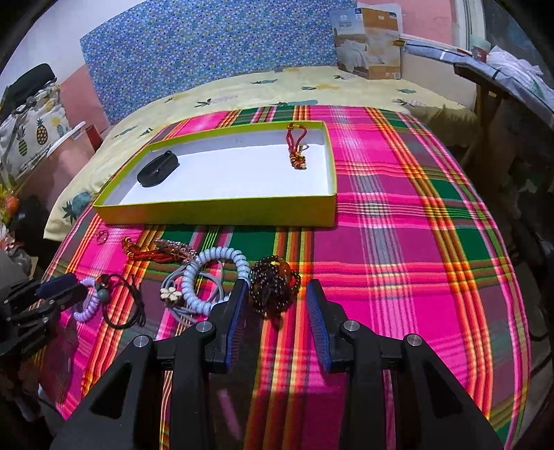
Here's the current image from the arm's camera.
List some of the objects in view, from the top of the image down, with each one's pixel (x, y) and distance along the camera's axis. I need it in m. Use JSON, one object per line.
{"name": "red braided bracelet", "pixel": [297, 161], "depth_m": 0.222}
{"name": "green shallow box", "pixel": [243, 174], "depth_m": 0.231}
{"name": "dark beaded bracelet", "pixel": [274, 287], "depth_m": 0.127}
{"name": "black hair tie", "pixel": [139, 316], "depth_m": 0.133}

